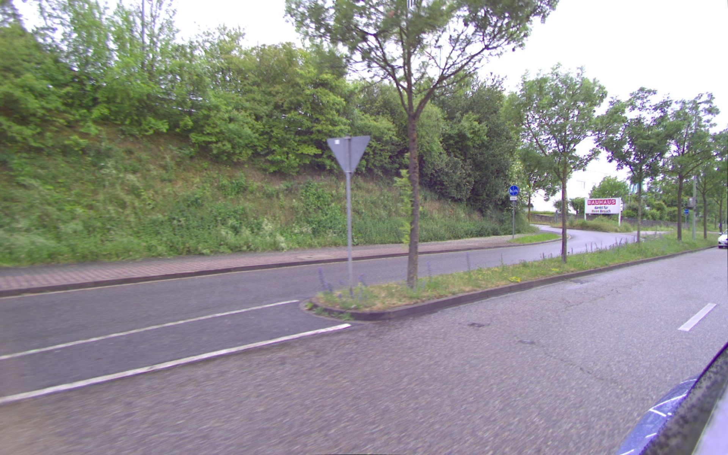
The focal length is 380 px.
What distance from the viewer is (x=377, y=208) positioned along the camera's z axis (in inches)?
774

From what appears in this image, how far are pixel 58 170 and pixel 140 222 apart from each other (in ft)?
8.25

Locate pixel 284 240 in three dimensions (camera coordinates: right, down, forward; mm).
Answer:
(-2821, 634, 14230)

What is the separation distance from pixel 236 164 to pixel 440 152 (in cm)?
1363

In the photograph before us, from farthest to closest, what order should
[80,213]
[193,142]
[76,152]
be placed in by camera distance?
[193,142]
[76,152]
[80,213]

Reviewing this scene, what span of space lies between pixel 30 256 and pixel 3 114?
454cm

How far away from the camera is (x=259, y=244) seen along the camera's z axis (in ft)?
43.9

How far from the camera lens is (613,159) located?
18.4 metres

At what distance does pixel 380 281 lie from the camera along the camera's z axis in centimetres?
896

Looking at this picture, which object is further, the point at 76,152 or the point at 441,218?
the point at 441,218

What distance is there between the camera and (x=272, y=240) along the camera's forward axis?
1412 centimetres

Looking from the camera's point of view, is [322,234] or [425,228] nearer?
[322,234]

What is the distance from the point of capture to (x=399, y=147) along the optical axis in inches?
836

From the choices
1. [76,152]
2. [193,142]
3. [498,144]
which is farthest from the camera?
[498,144]

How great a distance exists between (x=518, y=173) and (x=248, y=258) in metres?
25.3

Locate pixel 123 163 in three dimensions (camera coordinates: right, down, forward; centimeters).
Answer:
(-766, -184, 1222)

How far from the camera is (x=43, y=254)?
918 cm

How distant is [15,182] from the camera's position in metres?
10.1

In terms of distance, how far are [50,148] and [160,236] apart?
12.7 feet

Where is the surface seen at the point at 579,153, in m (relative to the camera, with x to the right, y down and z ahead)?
(7.15, -2.17, 12.19)

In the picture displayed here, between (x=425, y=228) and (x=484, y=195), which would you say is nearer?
(x=425, y=228)

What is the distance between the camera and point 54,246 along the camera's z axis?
9.54 m

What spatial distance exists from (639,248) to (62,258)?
22.1 meters
